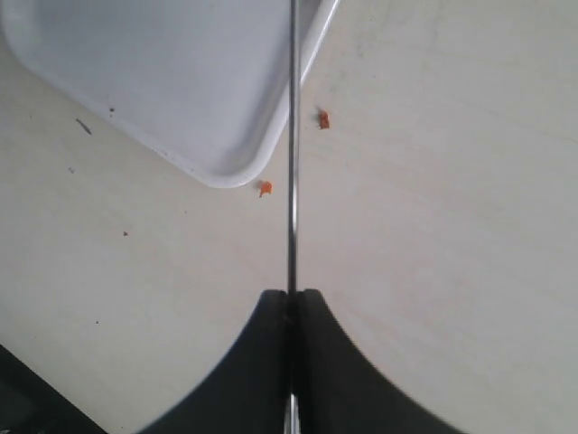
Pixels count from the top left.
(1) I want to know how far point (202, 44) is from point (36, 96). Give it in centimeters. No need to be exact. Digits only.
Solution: 13
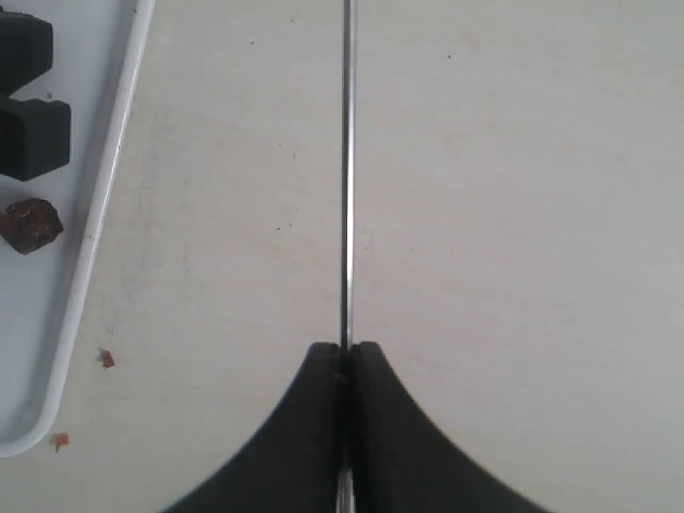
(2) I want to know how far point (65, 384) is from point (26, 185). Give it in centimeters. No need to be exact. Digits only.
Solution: 10
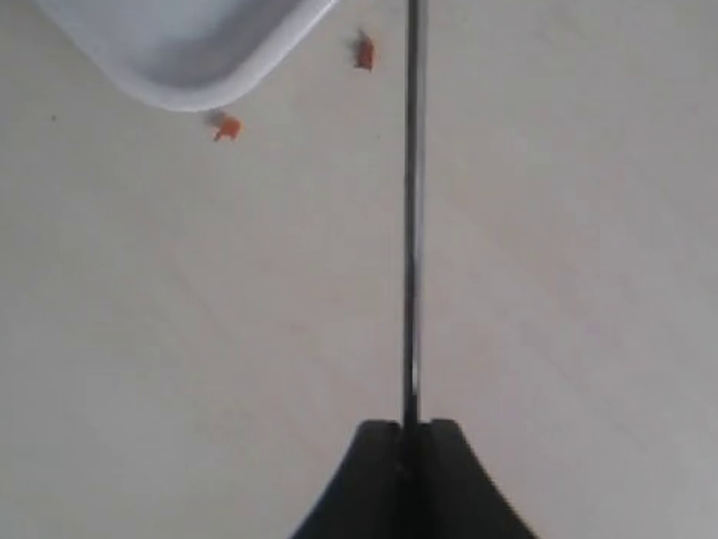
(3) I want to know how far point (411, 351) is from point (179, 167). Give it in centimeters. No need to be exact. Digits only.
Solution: 9
